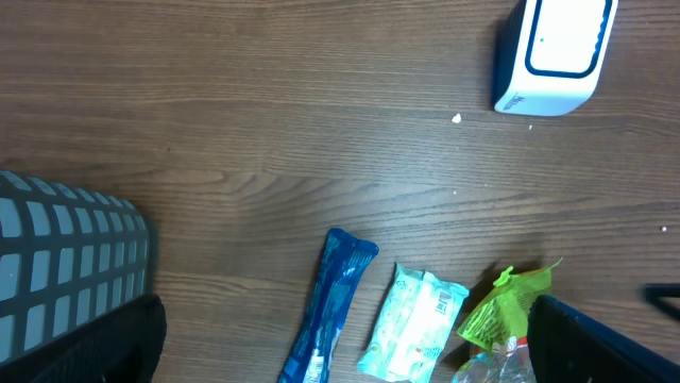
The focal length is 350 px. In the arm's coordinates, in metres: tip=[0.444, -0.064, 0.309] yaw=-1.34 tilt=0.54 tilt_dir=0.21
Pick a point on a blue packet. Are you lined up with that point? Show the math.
Blue packet: at (351, 253)
Where the gripper would land: (337, 245)
Offset right in the image: about 0.015 m
Offset up in the image: about -0.008 m
Image right, in the arm's axes = (cos(yaw), sin(yaw)) = (cos(-1.34), sin(-1.34)) = (0.229, -0.973)
Image up, in the arm's axes = (-sin(yaw), cos(yaw)) = (0.973, 0.229)
Move = offset right * image right + offset up * image up = 0.015 * (0.229, -0.973) + (-0.008) * (0.973, 0.229) = (-0.004, -0.016) m
Goal = tip + move = (0.444, -0.064) + (-0.004, -0.016) = (0.440, -0.080) m
Length of the move = sqrt((-0.004)^2 + (-0.016)^2) = 0.016 m
Lined up (within 0.02 m)? 0.016 < 0.02, so yes
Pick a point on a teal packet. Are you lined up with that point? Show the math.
Teal packet: at (423, 302)
Where the gripper would land: (337, 245)
Offset right in the image: about 0.094 m
Offset up in the image: about -0.059 m
Image right, in the arm's axes = (cos(yaw), sin(yaw)) = (cos(-1.34), sin(-1.34)) = (0.229, -0.973)
Image up, in the arm's axes = (-sin(yaw), cos(yaw)) = (0.973, 0.229)
Move = offset right * image right + offset up * image up = 0.094 * (0.229, -0.973) + (-0.059) * (0.973, 0.229) = (-0.036, -0.105) m
Goal = tip + move = (0.444, -0.064) + (-0.036, -0.105) = (0.408, -0.169) m
Length of the move = sqrt((-0.036)^2 + (-0.105)^2) = 0.111 m
Lined up (within 0.02 m)? 0.111 >= 0.02, so no
